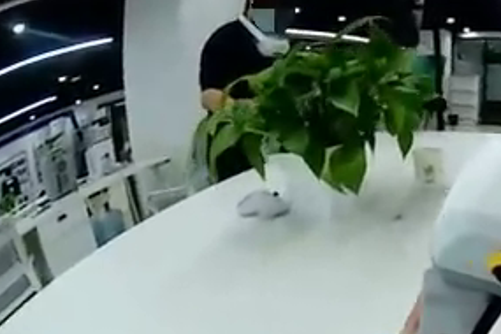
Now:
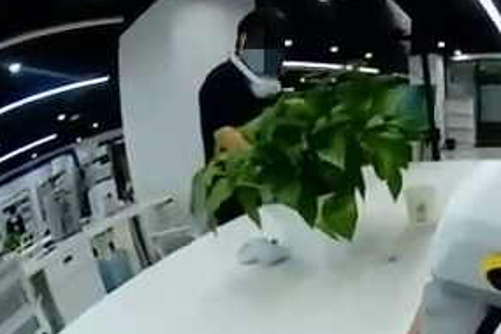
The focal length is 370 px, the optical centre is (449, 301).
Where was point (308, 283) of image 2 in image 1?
[311, 236]
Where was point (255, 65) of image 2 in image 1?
[264, 25]
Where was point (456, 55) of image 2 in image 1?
[464, 32]
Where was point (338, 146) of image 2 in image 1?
[352, 95]
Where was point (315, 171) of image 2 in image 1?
[324, 123]
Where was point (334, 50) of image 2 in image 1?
[342, 19]
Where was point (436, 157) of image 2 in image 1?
[441, 128]
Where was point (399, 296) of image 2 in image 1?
[403, 255]
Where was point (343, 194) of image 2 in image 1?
[352, 146]
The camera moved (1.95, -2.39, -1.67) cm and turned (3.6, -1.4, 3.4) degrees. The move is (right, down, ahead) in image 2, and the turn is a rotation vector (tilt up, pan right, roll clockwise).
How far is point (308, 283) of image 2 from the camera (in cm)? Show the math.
In image 1: (311, 236)
Lens distortion: too large to triangulate
Depth ≈ 57.4 cm
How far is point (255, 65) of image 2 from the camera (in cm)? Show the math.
In image 1: (264, 25)
Lens distortion: too large to triangulate
Depth ≈ 107.3 cm
